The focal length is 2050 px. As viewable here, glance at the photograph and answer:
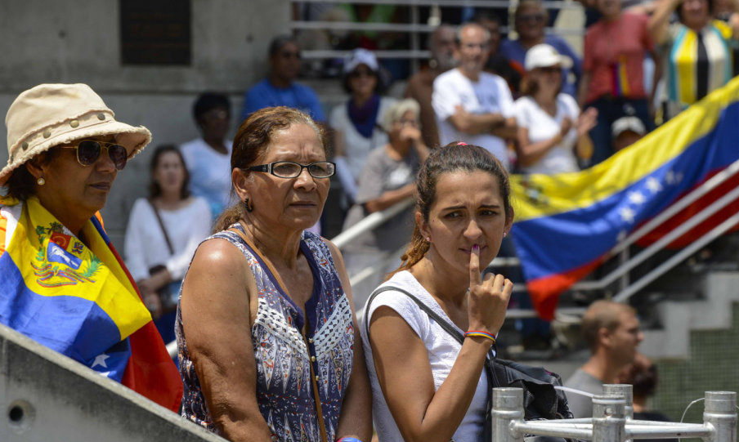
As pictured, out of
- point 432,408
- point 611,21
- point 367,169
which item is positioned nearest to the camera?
point 432,408

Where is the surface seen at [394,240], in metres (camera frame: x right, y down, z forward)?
(0.17, 0.13, 13.72)

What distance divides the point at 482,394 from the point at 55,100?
156 centimetres

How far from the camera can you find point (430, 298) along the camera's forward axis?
239 inches

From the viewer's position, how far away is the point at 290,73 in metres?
15.8

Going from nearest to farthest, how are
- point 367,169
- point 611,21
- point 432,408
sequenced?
point 432,408 < point 367,169 < point 611,21

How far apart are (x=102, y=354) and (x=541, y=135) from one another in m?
9.20

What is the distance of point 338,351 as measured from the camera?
5.97 metres

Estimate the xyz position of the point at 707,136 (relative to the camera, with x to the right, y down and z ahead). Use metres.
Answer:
(2.56, -0.64, 15.56)

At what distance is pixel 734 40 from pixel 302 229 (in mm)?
10816

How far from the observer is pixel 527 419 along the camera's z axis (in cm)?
589

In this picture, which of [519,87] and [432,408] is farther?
[519,87]

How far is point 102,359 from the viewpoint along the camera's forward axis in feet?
19.5

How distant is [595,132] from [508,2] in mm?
2579

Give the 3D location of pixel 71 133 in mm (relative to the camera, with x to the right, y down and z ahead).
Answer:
(-878, -258, 6044)

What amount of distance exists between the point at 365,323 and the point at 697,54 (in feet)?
33.7

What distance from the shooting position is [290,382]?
221 inches

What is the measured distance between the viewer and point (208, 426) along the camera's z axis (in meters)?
5.60

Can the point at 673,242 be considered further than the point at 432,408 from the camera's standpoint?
Yes

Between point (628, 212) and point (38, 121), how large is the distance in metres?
9.42

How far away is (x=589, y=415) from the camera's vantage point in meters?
10.5

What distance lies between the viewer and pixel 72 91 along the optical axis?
6293 millimetres
